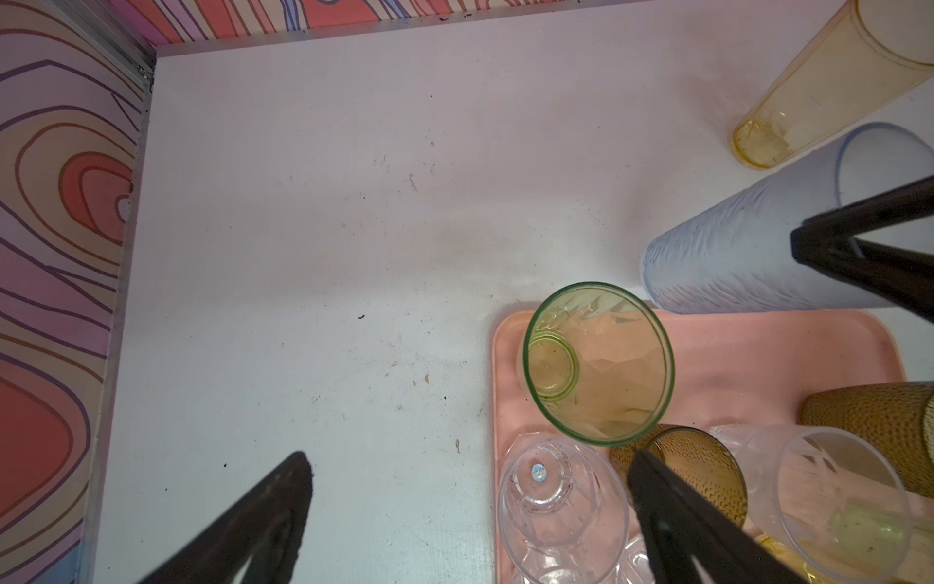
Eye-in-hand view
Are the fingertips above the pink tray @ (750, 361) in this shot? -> No.
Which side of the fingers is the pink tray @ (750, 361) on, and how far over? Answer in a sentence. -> The lateral offset of the pink tray @ (750, 361) from the gripper fingertips is 274 mm to the right.
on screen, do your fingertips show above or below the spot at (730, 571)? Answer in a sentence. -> In the shot, the fingertips are above the spot at (730, 571).
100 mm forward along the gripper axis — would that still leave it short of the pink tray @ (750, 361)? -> yes
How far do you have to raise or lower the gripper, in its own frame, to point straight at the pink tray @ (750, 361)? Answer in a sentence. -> The up/down offset of the pink tray @ (750, 361) from the tool axis, in gripper coordinates, is 114 mm down.
